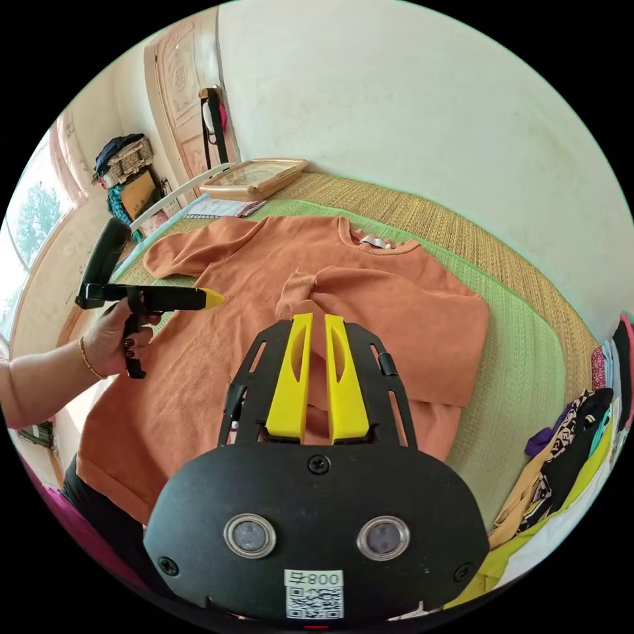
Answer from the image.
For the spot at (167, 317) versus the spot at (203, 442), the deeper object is the spot at (167, 317).
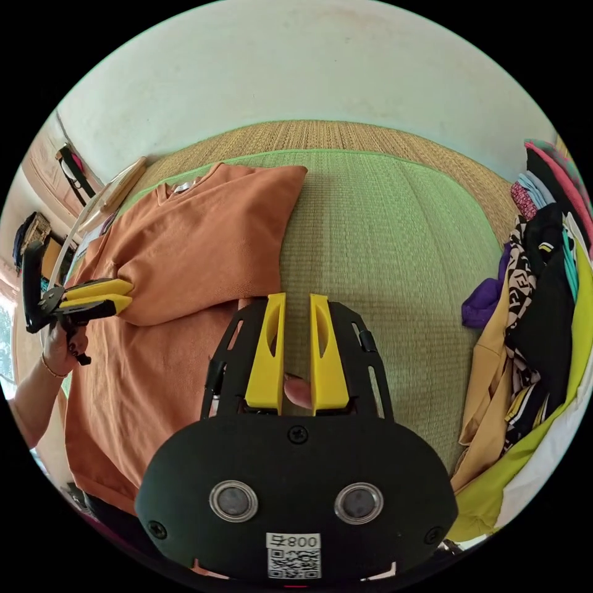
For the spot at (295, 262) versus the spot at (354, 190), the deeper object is the spot at (354, 190).
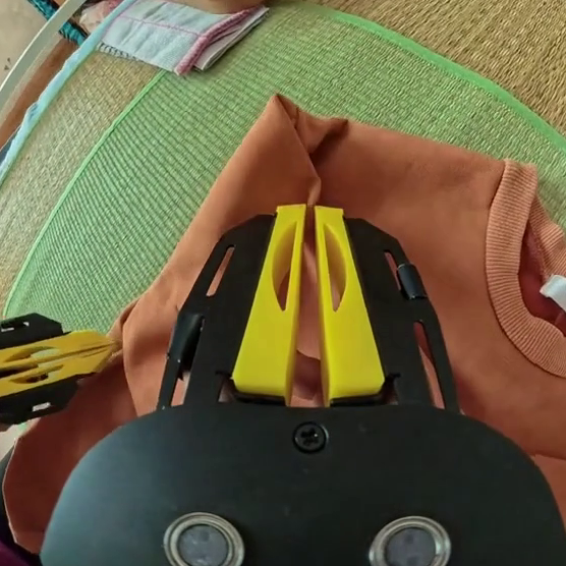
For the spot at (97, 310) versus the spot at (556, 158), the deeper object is the spot at (97, 310).
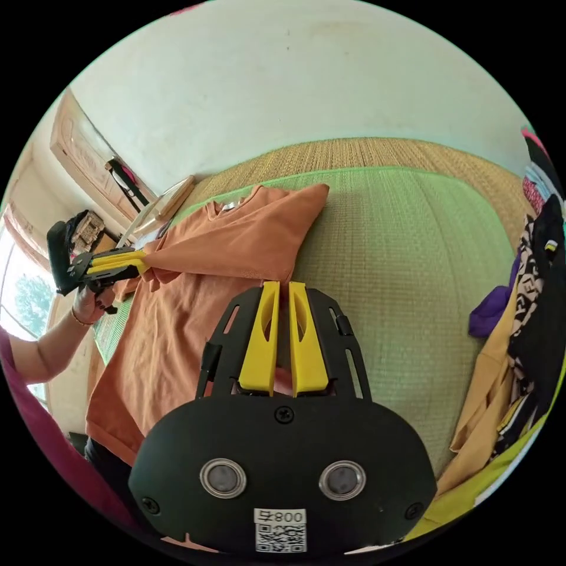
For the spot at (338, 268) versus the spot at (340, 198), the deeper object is the spot at (340, 198).
